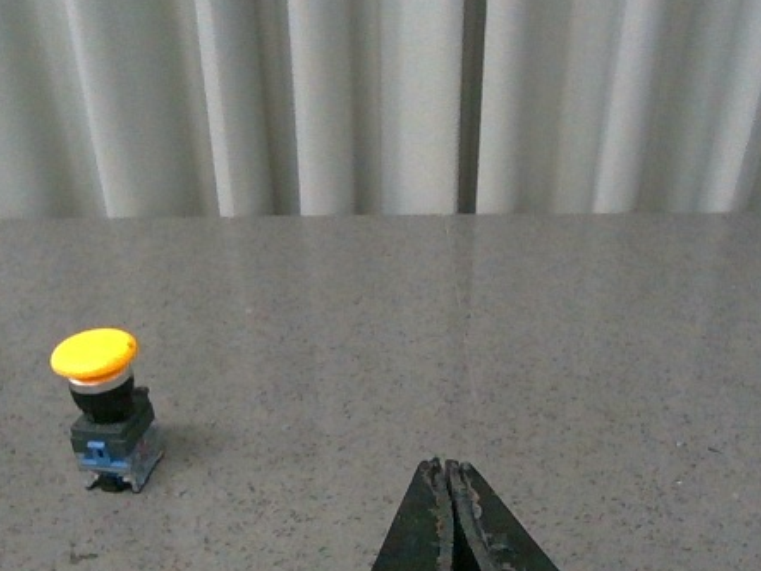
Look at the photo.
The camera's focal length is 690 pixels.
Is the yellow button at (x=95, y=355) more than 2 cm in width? yes
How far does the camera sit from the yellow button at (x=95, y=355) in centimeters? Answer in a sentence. The yellow button at (x=95, y=355) sits about 31.0 cm away.
